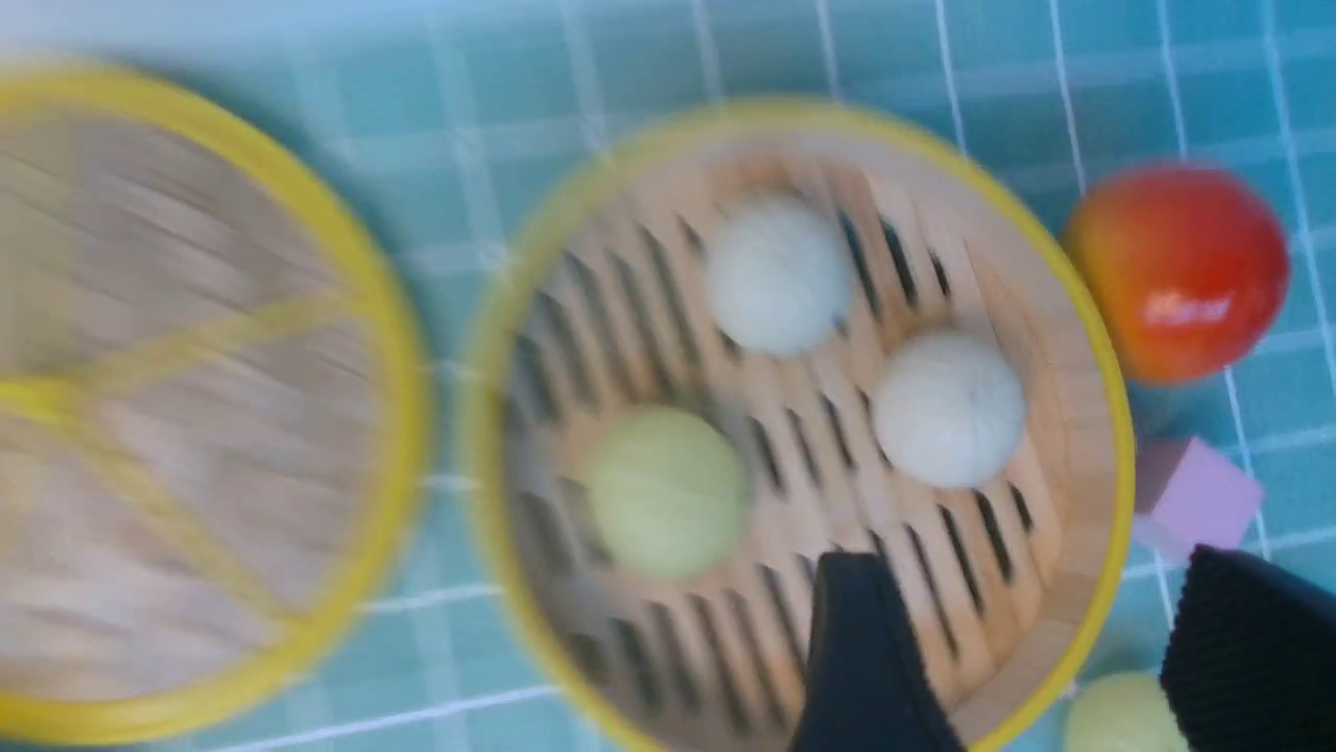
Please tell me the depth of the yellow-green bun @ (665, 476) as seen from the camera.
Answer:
29.9cm
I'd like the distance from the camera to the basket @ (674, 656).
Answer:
32.4cm
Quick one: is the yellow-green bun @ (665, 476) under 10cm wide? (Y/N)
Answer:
Y
